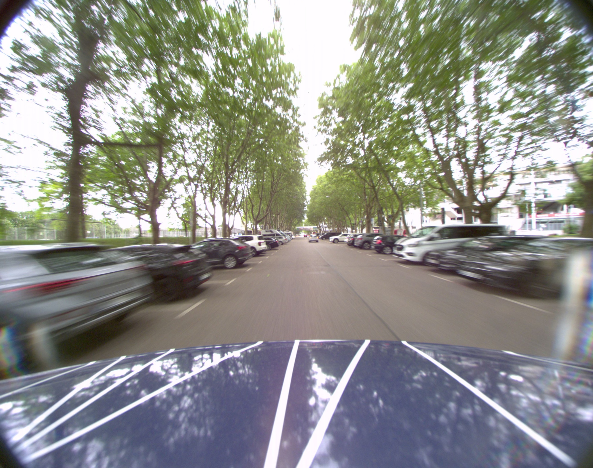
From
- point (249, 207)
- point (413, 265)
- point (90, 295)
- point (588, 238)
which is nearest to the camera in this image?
point (90, 295)

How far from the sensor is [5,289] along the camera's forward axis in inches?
96.3

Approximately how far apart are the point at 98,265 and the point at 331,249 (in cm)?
1715

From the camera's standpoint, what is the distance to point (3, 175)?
1606cm

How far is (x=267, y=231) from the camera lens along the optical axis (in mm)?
37517

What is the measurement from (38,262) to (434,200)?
160 ft

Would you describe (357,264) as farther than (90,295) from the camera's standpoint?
Yes

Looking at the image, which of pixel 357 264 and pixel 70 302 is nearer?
pixel 70 302

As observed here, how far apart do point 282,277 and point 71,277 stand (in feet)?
18.9

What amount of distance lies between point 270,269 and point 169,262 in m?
5.26

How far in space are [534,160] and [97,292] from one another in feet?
113

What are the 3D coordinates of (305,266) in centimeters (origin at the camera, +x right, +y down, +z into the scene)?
(37, 146, 1015)

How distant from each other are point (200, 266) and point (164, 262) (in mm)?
944

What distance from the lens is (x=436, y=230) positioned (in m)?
9.58

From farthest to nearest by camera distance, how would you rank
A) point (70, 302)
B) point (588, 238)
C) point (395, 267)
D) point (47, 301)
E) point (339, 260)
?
point (588, 238), point (339, 260), point (395, 267), point (70, 302), point (47, 301)

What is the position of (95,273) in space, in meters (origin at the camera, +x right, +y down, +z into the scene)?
(-3.17, 0.58, 3.27)

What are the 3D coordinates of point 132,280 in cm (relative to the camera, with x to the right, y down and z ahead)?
(-293, 79, 369)

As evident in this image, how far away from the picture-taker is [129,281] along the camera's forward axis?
11.8ft

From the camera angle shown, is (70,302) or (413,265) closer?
(70,302)

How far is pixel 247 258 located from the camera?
10.2 m

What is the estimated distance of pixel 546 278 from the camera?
462 centimetres

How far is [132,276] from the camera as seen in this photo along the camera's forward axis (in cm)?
372

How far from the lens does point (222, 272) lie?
9.73 m
